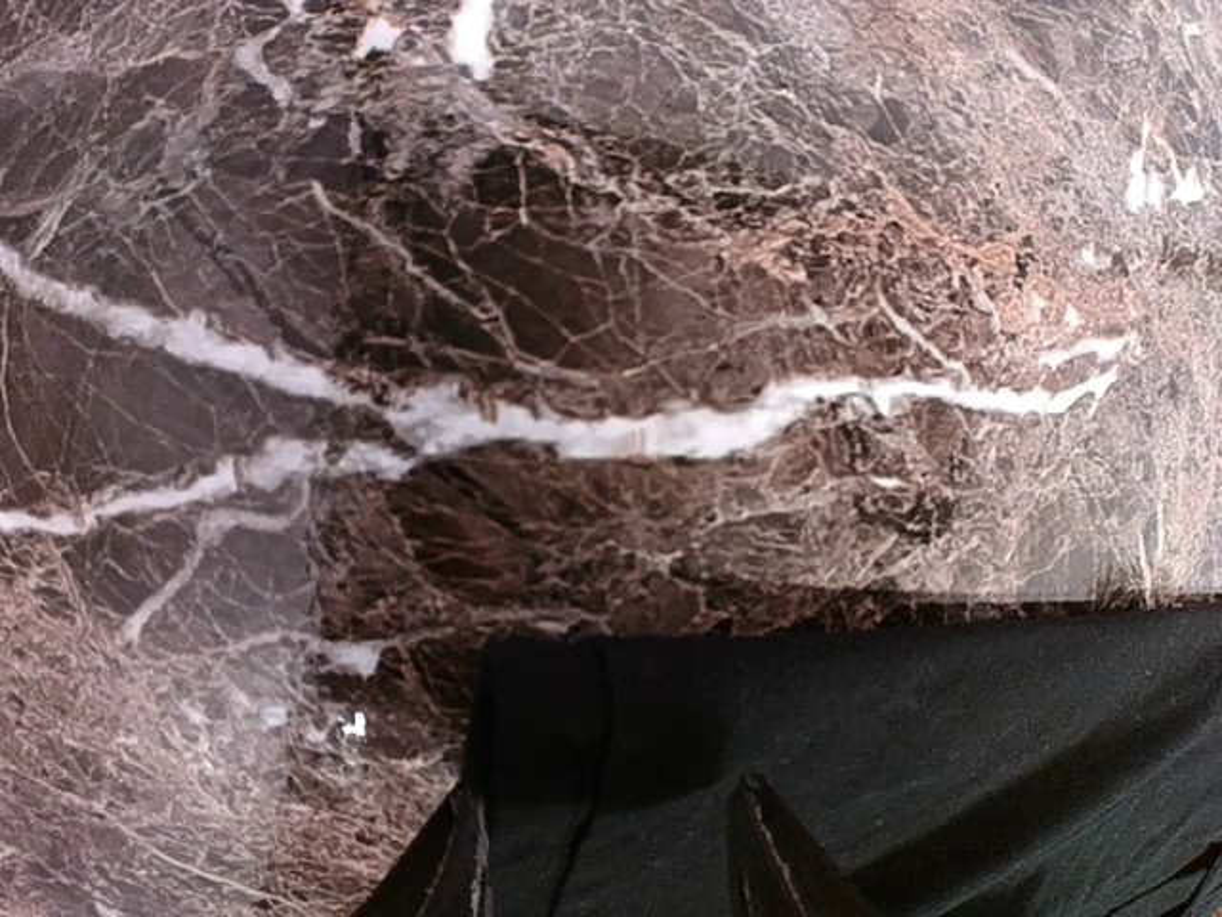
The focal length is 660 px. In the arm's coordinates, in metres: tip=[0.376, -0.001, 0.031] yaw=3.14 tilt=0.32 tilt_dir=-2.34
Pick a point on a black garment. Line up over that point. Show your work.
Black garment: pixel (982, 768)
Going straight down, the gripper lands at: (592, 760)
Offset right in the picture ≈ 0.094 m
Offset up in the picture ≈ -0.029 m
Picture right, in the arm's axes = (cos(yaw), sin(yaw)) = (cos(3.14), sin(3.14)) = (-1.000, 0.002)
Picture up, in the arm's axes = (-sin(yaw), cos(yaw)) = (-0.002, -1.000)
Move = offset right * picture right + offset up * picture up = 0.094 * (-1.000, 0.002) + (-0.029) * (-0.002, -1.000) = (-0.094, 0.029) m
New position = tip + move = (0.376, -0.001) + (-0.094, 0.029) = (0.282, 0.028) m
Distance to move = sqrt((-0.094)^2 + 0.029^2) = 0.098 m
Lined up before moving (within 0.02 m)? 0.098 >= 0.02, so no
